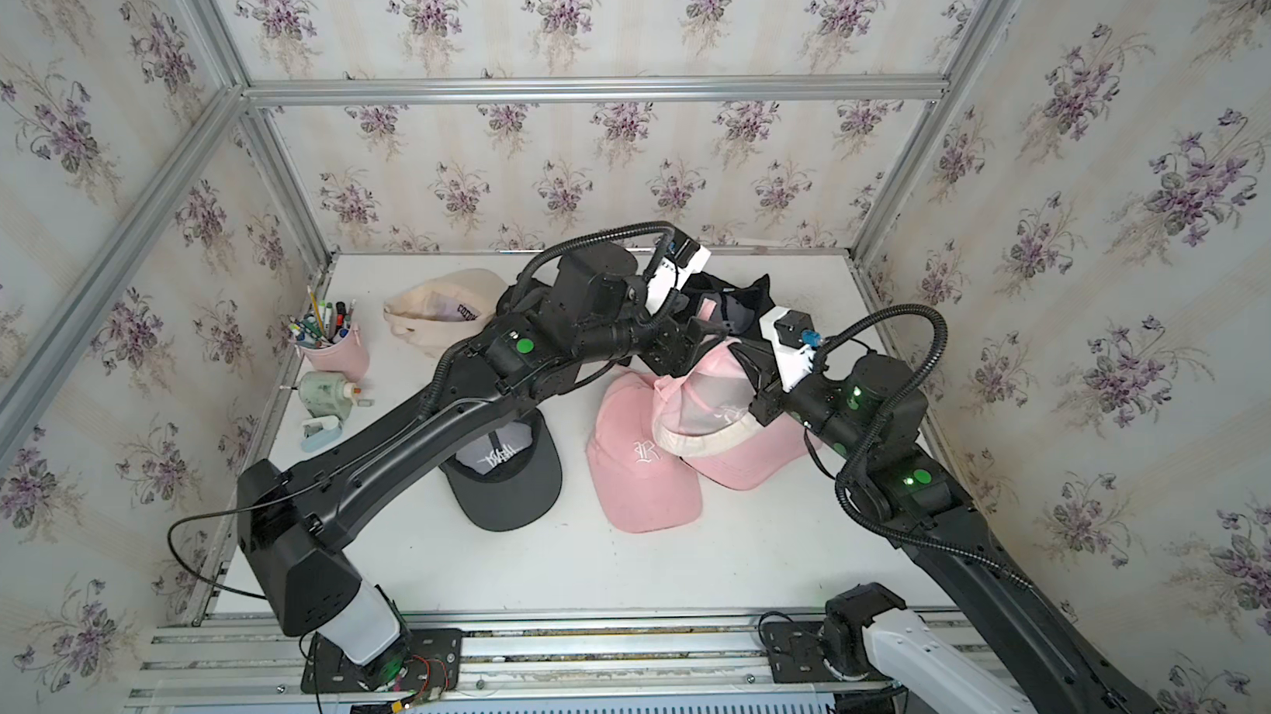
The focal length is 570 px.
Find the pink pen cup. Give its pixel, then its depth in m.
(326, 335), 0.990 m
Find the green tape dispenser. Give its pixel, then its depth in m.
(326, 394), 0.925 m
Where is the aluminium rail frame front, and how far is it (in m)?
(618, 678), 0.741 m
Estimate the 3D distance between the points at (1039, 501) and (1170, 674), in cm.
22.4
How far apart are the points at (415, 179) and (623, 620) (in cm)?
87.4
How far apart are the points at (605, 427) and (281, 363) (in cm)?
66.8
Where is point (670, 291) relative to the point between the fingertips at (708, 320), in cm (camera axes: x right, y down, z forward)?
-4.5, -3.4, 0.1
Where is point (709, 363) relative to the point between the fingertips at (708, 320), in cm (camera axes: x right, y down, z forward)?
1.9, 5.8, 7.8
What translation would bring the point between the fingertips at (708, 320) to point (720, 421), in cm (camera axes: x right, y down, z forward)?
4.8, 14.6, 13.6
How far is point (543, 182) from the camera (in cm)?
116.4
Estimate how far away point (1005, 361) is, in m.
0.90
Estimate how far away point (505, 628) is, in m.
0.79
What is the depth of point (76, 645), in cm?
65.6
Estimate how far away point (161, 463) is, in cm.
79.9
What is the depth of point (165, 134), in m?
0.82
